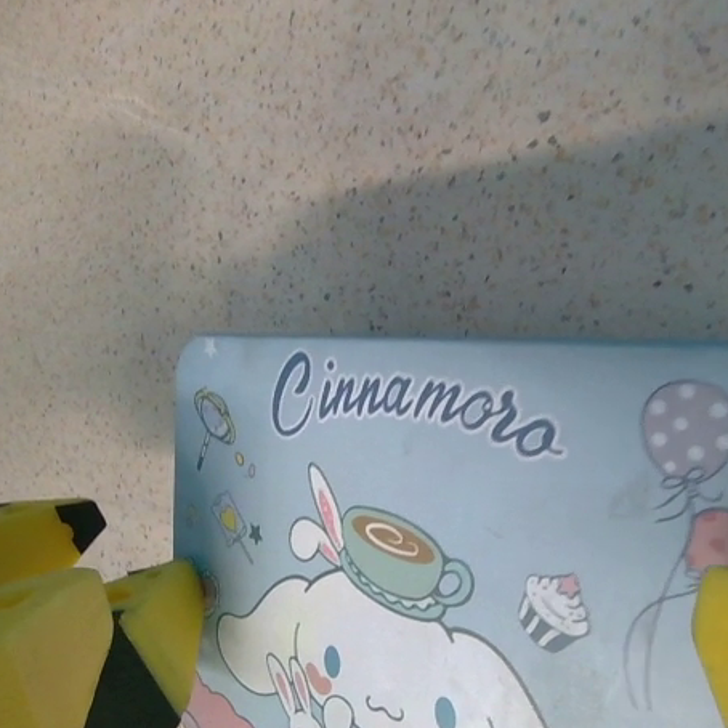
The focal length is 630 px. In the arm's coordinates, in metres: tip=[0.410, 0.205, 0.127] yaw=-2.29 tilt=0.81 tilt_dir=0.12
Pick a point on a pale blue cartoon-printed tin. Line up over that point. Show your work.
Pale blue cartoon-printed tin: pixel (454, 542)
Going straight down, the gripper lands at: (522, 545)
Error right in the picture ≈ -0.016 m
Error up in the picture ≈ -0.002 m
Picture right, in the arm's axes = (cos(yaw), sin(yaw)) = (cos(-2.29), sin(-2.29)) = (-0.659, -0.752)
Picture up, in the arm's axes = (-sin(yaw), cos(yaw)) = (0.752, -0.659)
Move = error right · picture right + error up · picture up = -0.016 · (-0.659, -0.752) + (-0.002) · (0.752, -0.659) = (0.009, 0.013) m
New position = tip + move = (0.410, 0.205) + (0.009, 0.013) = (0.419, 0.218) m
Distance to move = √(0.009² + 0.013²) = 0.016 m
Lined up already (within 0.02 m)? 0.016 < 0.02, so yes
